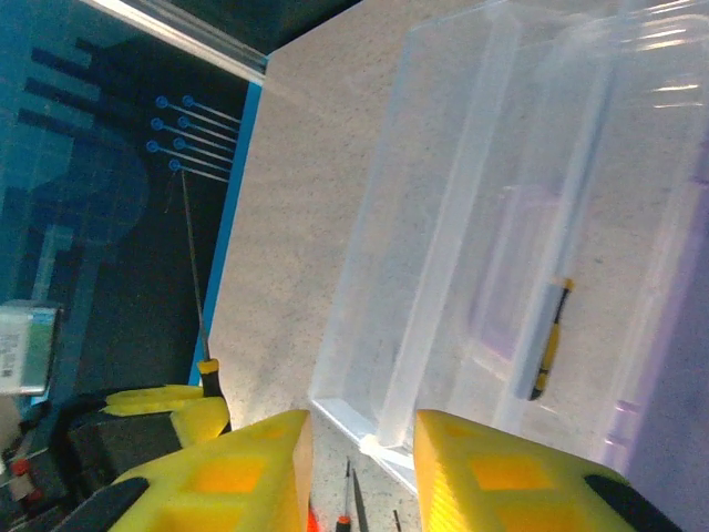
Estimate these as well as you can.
Point 60,429 appears at a camera distance of 211mm.
Seen from the camera, point 29,470 lies at a depth of 185mm.
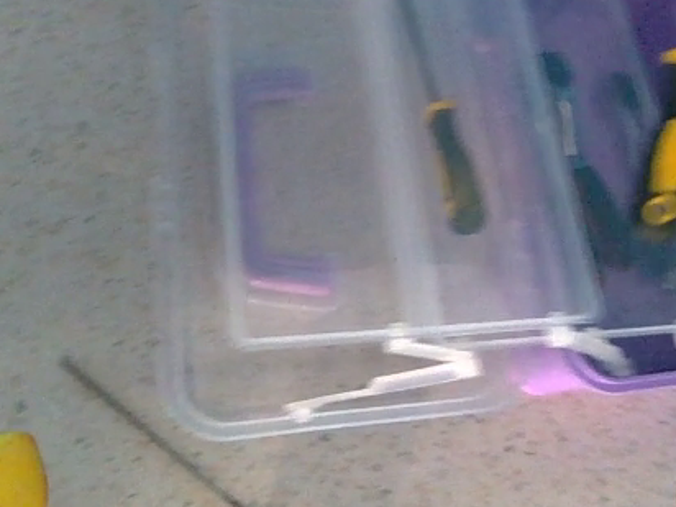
Point 264,102 appears at a camera distance of 359mm.
Seen from the camera, point 66,82 lies at a depth of 337mm.
